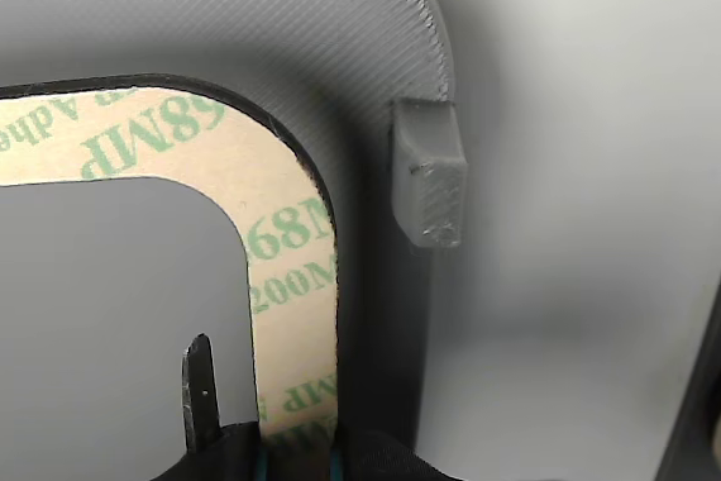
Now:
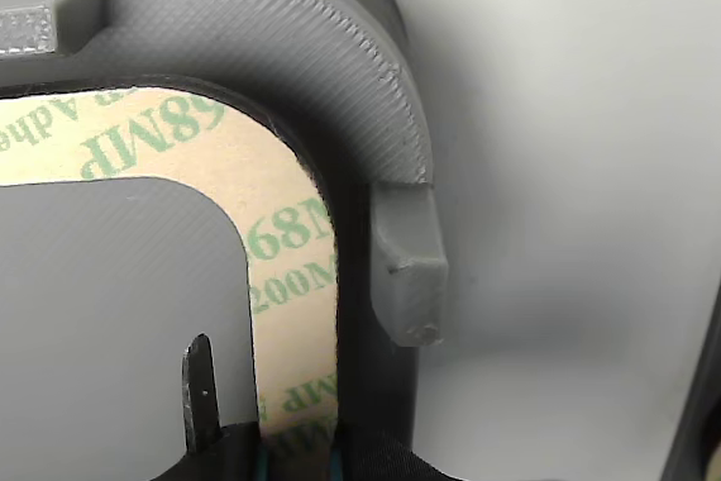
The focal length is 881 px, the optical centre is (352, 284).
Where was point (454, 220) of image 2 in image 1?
[472, 163]
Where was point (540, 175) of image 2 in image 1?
[556, 122]
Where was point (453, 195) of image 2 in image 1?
[472, 138]
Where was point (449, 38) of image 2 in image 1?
out of view
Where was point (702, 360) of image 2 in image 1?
[711, 319]
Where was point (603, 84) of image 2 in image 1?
[619, 37]
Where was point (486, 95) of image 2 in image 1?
[506, 42]
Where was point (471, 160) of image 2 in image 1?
[490, 104]
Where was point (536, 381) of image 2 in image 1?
[548, 331]
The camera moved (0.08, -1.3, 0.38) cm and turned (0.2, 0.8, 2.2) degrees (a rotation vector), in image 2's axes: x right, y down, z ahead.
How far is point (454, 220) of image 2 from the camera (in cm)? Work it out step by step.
In image 1: (472, 163)
Lens distortion: small
With the camera's turn undone = (472, 163) rotated by (-0.2, -0.8, -2.2) degrees = (455, 162)
Shift in y = 162 - 220 = -58 px
Pixels from centre = 162 - 284 = -122 px
Depth = (focal length · move down - pixels from centre · move ahead) / shift = (881 · (-1.3) - (-122) · 0.38) / (-58) = (-1145.3 - (-46.36)) / (-58) = -1098.94 / (-58) = 18.9 cm
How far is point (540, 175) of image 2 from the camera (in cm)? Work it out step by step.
In image 1: (556, 122)
Lens distortion: too large to triangulate
Depth by eye ≈ 17.6 cm
